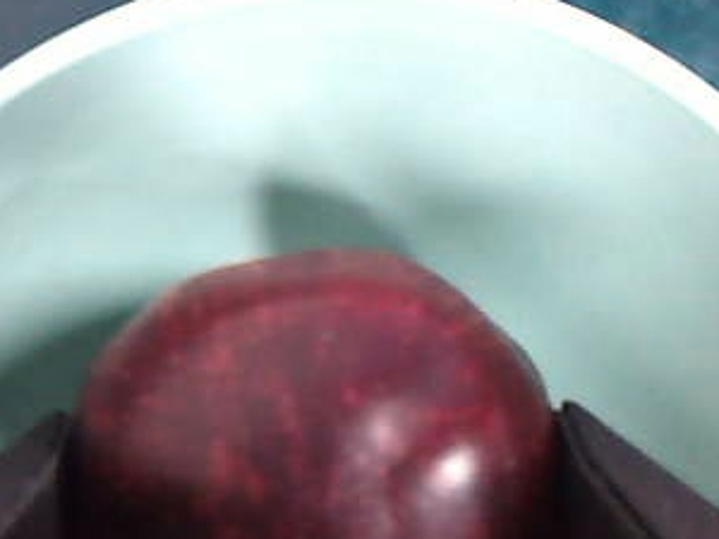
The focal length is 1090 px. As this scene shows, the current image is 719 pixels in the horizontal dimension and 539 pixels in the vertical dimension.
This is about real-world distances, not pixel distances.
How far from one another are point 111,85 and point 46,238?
0.026 meters

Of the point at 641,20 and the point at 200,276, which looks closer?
the point at 200,276

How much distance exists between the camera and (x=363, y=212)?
0.512ft

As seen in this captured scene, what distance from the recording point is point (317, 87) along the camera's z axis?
134 millimetres

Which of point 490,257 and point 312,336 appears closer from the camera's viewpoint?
point 312,336

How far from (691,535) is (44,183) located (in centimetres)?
8.1

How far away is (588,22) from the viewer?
0.117m

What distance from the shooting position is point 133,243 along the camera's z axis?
149 mm

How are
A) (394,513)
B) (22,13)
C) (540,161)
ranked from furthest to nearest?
(22,13)
(540,161)
(394,513)

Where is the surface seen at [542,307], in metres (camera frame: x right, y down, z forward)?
(0.026, 0.005, 0.155)

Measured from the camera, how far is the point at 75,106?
0.121 meters

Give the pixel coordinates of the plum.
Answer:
(317, 501)

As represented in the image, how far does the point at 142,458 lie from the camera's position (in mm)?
108

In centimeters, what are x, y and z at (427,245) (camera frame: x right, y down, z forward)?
(1.0, -0.4, 15.9)

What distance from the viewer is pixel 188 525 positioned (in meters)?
0.105

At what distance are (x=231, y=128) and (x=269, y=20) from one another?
2.2 cm

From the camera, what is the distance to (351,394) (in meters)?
0.108

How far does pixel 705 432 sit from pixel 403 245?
4.8 centimetres
